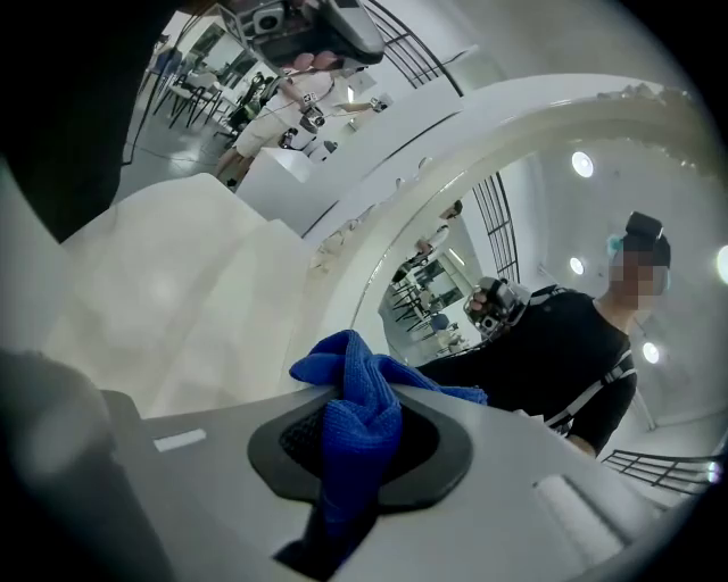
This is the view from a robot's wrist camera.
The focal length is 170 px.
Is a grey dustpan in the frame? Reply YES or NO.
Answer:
NO.
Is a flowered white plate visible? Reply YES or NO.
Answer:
NO.
